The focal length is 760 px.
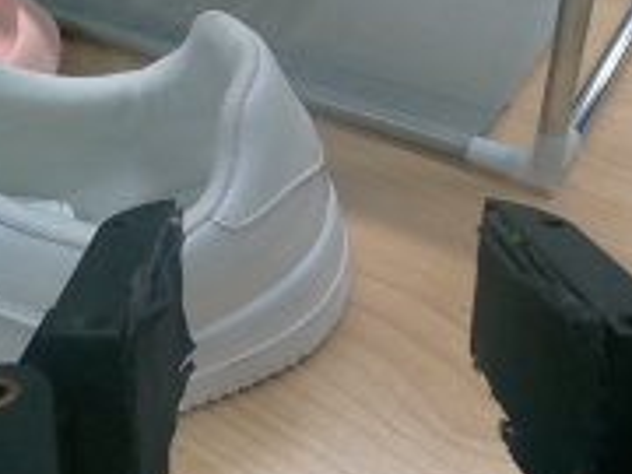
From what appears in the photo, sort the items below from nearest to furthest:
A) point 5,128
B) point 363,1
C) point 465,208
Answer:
point 5,128 → point 465,208 → point 363,1

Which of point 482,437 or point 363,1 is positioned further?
point 363,1

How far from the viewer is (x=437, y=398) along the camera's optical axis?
237 mm

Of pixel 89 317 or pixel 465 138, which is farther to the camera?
pixel 465 138

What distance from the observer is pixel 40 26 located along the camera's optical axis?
1.083ft

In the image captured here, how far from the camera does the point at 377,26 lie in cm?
36.1

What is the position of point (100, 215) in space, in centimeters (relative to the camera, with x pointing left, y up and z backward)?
(7.4, 0.7, -25.8)

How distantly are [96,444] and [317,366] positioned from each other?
0.18m

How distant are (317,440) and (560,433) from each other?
15.7 centimetres

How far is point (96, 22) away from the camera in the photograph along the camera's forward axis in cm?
37.8

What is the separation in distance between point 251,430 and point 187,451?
20 millimetres

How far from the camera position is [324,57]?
349mm

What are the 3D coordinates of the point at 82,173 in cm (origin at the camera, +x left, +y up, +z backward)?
(7.6, 2.1, -24.4)

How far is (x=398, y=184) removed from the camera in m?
0.30

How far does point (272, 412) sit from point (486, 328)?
14.8 centimetres

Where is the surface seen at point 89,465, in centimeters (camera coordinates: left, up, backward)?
(2.2, -2.2, -7.3)

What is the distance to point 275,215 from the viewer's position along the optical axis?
20.7cm

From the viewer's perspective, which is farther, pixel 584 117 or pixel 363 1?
pixel 363 1

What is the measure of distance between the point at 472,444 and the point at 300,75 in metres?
0.18

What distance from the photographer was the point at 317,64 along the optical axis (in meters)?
0.35

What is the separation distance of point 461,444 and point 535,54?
184mm

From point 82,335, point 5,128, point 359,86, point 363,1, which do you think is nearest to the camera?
point 82,335

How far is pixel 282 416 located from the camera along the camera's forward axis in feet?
0.78
